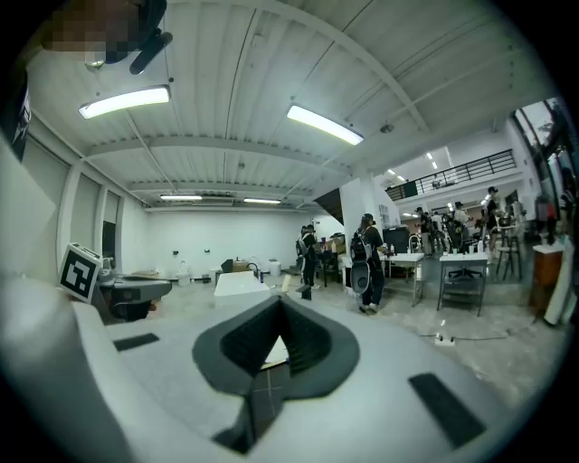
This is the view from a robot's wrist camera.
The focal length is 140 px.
Is the gap between the camera and point (235, 184) smaller than 1.5 meters?
[A] No [B] Yes
[A] No
How far is point (235, 184) from point (182, 307)?
[A] 3.21 meters [B] 1.59 meters
[A] 3.21 meters
Depth order question: does point (312, 250) come after point (223, 250) going away from the camera?
[A] No [B] Yes
[A] No
Compared with point (171, 206), is point (182, 307) farther from the camera?
[A] No [B] Yes
[A] No
Estimate the extra distance from the camera to point (309, 250) compared with point (180, 138).
[A] 4.78 meters [B] 2.82 meters [C] 0.98 meters [D] 1.66 meters
[D] 1.66 meters
Point (171, 206) is how far from point (312, 250)?
[A] 8.73 meters [B] 4.59 meters [C] 2.41 meters [D] 16.60 meters
[B] 4.59 meters
